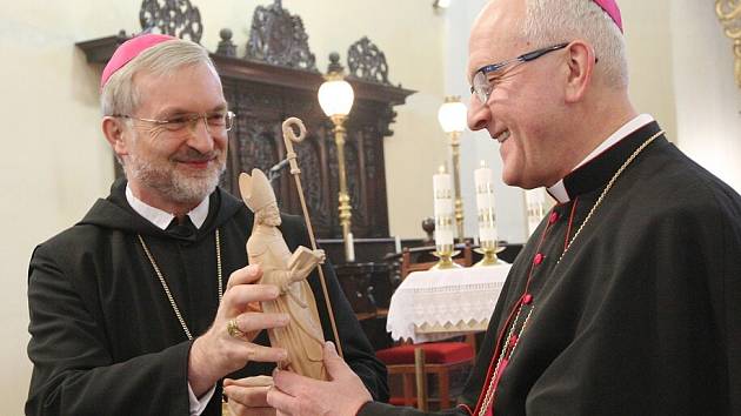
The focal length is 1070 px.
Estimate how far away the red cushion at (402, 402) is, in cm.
846.9
